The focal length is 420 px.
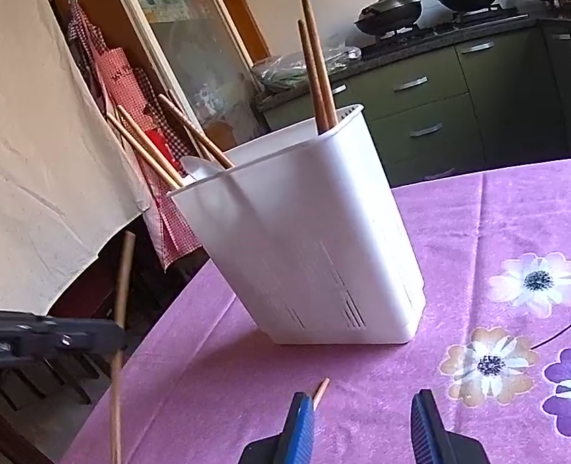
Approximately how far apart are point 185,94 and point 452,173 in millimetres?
1187

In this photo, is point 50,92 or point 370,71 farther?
point 370,71

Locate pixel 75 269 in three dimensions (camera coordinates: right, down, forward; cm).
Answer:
(-61.0, 8.0, 108.5)

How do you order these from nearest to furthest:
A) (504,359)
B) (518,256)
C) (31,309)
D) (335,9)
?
(504,359) → (518,256) → (31,309) → (335,9)

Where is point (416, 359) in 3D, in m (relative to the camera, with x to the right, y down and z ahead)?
(0.086, 0.084, 0.257)

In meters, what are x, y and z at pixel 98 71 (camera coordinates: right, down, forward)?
(-0.649, -0.566, 1.245)

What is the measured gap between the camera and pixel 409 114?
168.4 cm

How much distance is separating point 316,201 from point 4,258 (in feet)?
3.264

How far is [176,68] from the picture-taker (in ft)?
4.417

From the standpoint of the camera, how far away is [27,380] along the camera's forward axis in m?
2.366

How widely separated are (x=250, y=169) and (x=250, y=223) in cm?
4.1

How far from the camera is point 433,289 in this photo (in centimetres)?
31.1

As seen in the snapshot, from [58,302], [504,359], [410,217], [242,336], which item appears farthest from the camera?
[58,302]

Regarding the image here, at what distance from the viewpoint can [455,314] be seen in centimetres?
27.5

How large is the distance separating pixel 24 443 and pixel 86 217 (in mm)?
873

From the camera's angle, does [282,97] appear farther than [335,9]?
No

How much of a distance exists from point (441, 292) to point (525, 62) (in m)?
1.617

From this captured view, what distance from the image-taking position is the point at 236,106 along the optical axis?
5.553ft

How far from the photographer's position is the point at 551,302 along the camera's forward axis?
23.6 cm

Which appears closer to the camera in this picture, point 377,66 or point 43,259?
point 43,259

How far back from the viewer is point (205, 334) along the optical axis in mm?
428

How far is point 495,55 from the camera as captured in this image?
4.790ft

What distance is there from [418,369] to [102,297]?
6.055 ft
